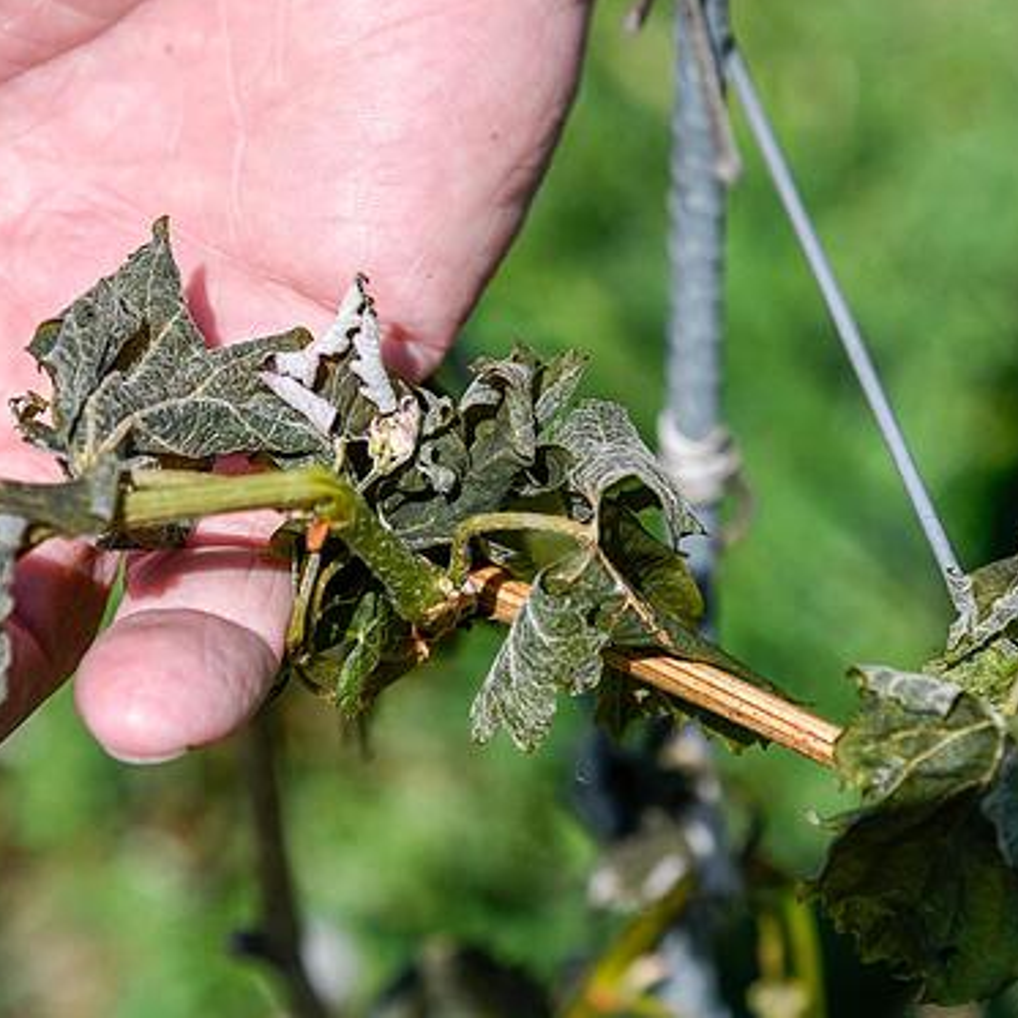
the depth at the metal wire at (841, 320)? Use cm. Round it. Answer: The depth is 41 cm.
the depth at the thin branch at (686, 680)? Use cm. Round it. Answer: The depth is 34 cm.
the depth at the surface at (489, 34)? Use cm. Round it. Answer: The depth is 42 cm.
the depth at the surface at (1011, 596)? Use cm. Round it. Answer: The depth is 33 cm.
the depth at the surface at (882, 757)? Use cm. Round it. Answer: The depth is 32 cm.
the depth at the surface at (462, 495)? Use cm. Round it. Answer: The depth is 36 cm.
